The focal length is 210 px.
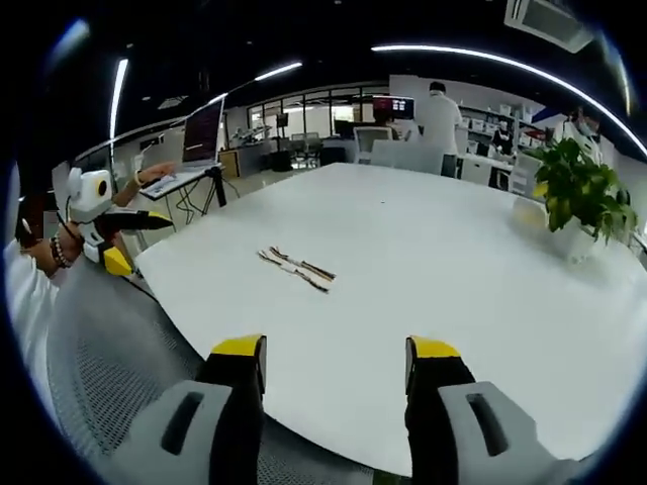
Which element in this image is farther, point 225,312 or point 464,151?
point 464,151

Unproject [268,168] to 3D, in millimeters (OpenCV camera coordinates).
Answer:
(-1493, -1876, 4714)

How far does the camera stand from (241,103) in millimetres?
4841

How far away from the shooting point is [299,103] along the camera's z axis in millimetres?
4873

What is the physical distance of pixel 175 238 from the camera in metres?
0.499

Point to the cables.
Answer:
(296,270)

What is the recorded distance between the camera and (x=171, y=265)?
1.266 ft

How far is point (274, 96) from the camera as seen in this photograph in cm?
483.3

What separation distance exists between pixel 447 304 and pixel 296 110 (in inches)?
241.22

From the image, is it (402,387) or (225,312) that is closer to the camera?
(402,387)

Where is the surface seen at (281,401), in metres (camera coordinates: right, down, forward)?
(-0.050, 0.158, 0.172)

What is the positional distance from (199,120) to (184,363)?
82.8 cm

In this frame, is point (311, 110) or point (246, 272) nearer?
point (246, 272)

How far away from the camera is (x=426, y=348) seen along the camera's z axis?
0.289 feet

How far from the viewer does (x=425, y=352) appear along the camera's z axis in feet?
0.281

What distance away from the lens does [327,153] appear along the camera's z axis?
14.517 feet

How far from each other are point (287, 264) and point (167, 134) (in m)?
6.035

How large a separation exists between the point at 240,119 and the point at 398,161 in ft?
19.332
